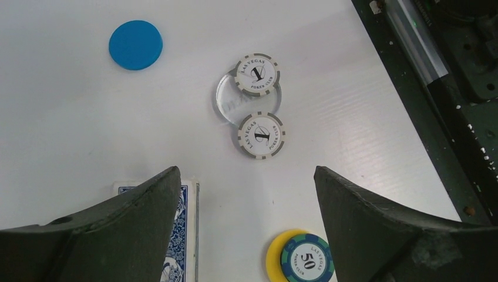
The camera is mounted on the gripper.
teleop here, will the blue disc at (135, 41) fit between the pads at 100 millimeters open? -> yep
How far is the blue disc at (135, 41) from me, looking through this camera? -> 9.4 inches
